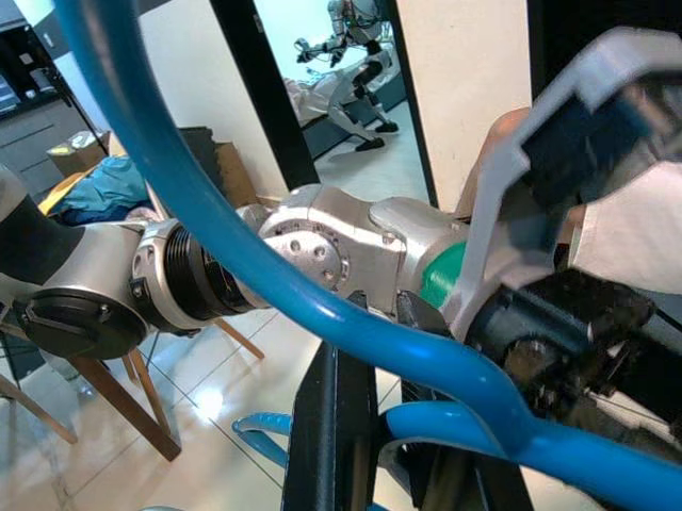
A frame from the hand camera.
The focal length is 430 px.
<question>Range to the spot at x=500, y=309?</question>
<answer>137 mm</answer>
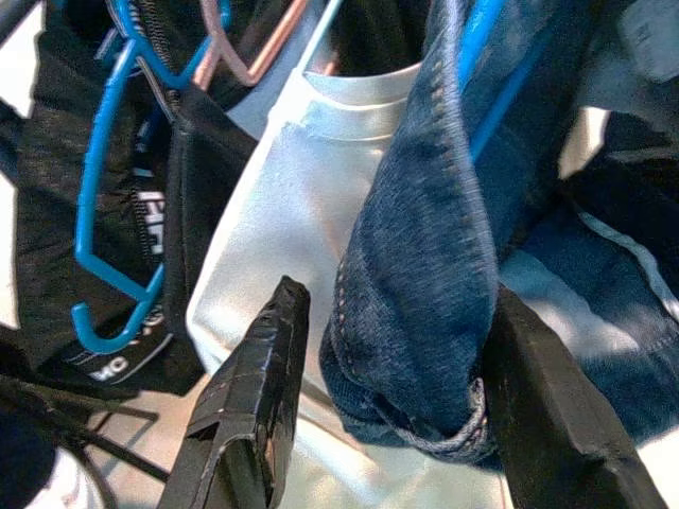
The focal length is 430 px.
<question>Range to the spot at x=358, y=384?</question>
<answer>92 mm</answer>
